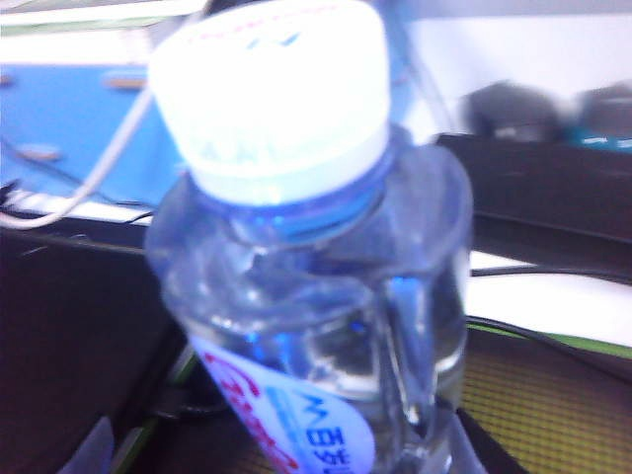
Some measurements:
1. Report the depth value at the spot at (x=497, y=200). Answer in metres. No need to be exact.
approx. 0.25 metres
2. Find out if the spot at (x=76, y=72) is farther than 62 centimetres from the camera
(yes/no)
no
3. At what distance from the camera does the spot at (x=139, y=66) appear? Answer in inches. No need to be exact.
approx. 10 inches
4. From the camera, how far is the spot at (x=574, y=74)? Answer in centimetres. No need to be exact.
approx. 35 centimetres
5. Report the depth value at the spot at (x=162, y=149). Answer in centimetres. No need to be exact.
approx. 28 centimetres
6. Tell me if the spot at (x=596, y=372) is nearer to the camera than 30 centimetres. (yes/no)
yes
